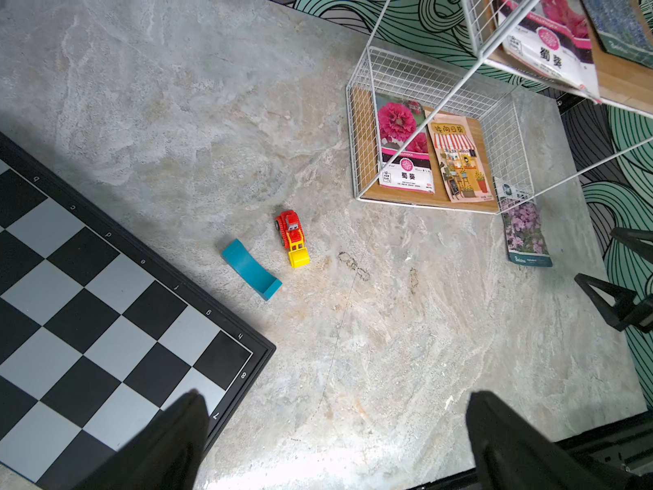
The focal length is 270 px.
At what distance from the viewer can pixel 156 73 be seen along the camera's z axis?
1.253ft

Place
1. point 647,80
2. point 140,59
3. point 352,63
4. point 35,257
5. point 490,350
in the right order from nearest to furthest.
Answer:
point 35,257 → point 647,80 → point 140,59 → point 490,350 → point 352,63

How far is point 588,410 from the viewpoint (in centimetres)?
48.1

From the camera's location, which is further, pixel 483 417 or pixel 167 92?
pixel 167 92

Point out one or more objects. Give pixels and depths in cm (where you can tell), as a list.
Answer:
- seed bag [525,231]: 54.0 cm
- checkerboard [57,276]: 26.1 cm
- blue block [251,270]: 34.5 cm
- shelf [416,80]

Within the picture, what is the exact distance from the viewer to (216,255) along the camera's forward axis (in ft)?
1.141

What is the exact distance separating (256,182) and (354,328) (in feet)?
0.776

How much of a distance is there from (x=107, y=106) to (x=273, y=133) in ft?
0.659

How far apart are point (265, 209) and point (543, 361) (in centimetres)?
54.4

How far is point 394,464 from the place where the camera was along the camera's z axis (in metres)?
0.352

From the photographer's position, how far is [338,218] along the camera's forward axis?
1.380 ft

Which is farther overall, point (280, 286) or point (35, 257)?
point (280, 286)

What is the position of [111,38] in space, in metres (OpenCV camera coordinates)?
(-0.280, -0.252, 0.374)

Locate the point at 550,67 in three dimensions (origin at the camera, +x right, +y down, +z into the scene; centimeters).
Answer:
(18.5, -13.7, 22.1)

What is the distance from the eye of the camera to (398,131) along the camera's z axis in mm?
494

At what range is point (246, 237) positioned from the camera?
366 millimetres

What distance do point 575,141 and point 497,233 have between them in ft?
1.545

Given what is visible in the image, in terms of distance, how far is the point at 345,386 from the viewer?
1.183ft
